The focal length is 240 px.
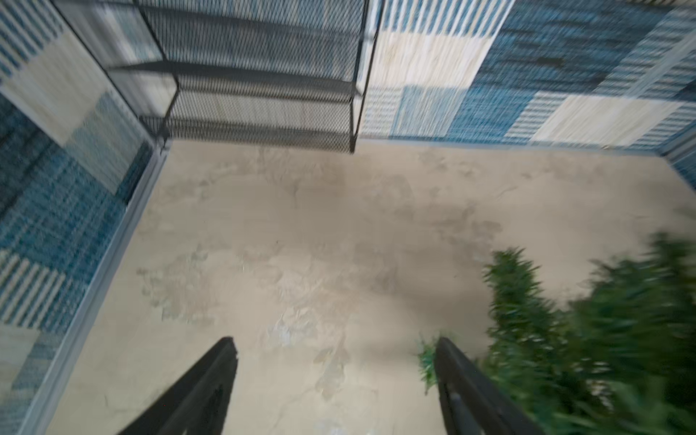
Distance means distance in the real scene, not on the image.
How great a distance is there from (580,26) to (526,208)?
0.293 meters

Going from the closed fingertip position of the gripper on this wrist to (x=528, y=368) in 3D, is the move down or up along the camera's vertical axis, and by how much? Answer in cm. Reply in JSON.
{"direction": "down", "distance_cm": 6.0}

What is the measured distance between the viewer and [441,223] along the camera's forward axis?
440 mm

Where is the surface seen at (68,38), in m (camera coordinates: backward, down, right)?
(-0.346, -0.232, -0.383)

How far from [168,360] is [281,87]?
0.404 m

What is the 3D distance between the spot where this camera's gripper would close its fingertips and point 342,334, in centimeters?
26.7

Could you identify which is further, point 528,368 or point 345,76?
point 345,76

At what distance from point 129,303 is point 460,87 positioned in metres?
0.655

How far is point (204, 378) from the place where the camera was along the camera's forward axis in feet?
0.224

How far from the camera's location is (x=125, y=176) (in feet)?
1.514

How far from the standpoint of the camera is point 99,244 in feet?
1.345

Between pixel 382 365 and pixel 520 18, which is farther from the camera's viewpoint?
pixel 520 18

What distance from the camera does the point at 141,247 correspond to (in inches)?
15.02

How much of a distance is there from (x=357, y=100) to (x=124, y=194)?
47.9cm

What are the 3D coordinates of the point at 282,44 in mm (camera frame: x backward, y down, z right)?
(-390, -251, -86)

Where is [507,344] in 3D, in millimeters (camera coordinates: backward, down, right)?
(-202, 103, 143)

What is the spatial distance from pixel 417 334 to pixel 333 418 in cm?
14.8

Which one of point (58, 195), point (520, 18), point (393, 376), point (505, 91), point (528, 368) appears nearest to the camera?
point (528, 368)

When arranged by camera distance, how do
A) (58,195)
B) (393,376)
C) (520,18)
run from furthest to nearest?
(520,18)
(58,195)
(393,376)

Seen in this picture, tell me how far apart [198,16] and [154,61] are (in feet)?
0.307

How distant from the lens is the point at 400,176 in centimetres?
48.9

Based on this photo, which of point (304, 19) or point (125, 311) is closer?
point (125, 311)

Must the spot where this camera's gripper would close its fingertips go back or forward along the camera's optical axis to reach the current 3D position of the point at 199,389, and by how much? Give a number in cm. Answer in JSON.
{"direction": "back", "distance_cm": 3.0}

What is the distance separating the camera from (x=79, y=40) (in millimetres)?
348

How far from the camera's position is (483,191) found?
0.483 m

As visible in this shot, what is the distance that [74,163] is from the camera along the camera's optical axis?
1.188ft

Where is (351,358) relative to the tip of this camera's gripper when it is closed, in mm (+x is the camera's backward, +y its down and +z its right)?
(-230, 134, 20)
